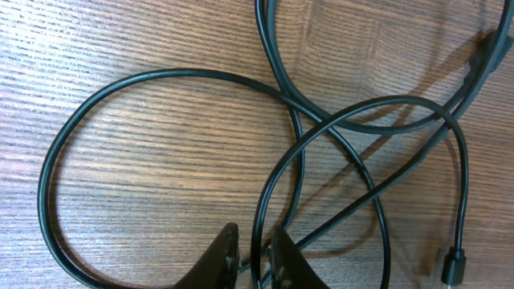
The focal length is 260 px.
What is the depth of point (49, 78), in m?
0.101
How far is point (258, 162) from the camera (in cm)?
12.8
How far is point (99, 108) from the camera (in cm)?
10.7
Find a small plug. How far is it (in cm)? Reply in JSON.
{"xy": [452, 278], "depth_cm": 16.5}
